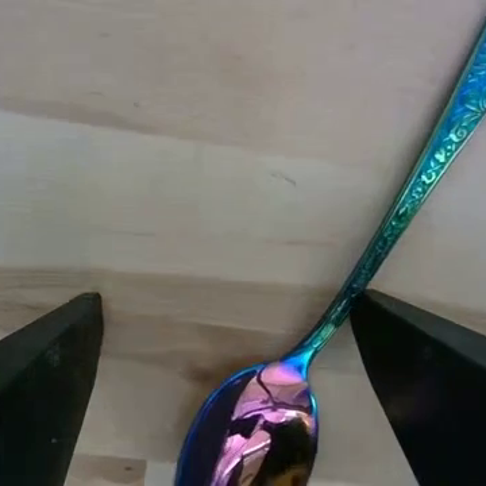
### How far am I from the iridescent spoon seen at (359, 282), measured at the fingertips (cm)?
roughly 3 centimeters

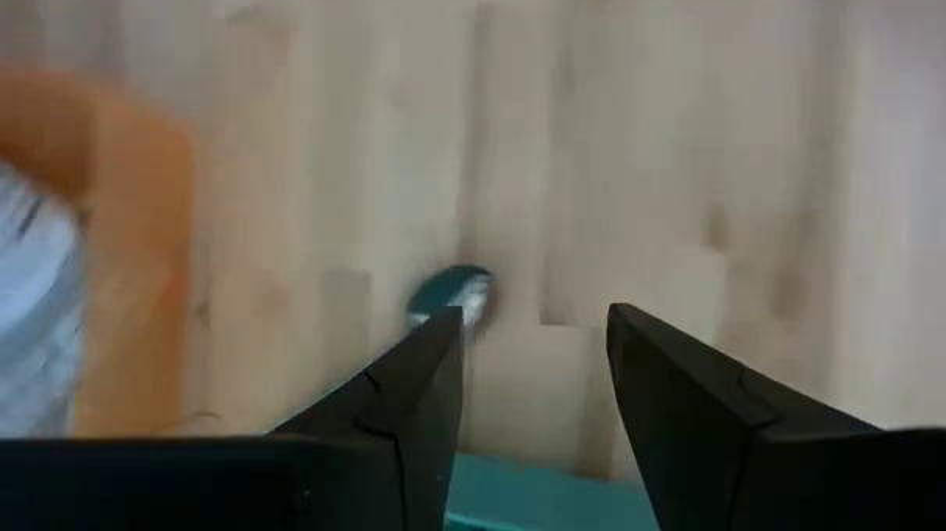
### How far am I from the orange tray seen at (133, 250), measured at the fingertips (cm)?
roughly 21 centimeters

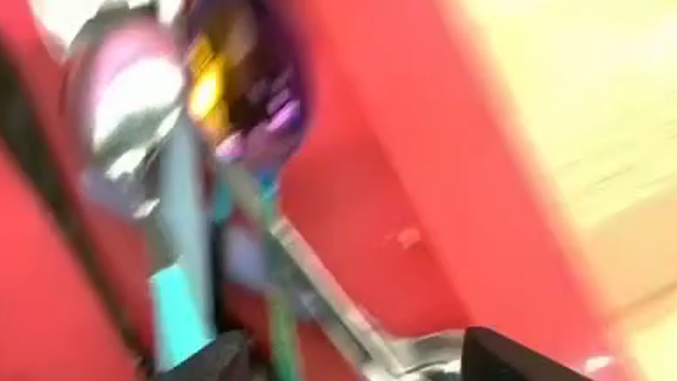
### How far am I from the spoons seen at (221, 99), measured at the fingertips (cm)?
roughly 8 centimeters

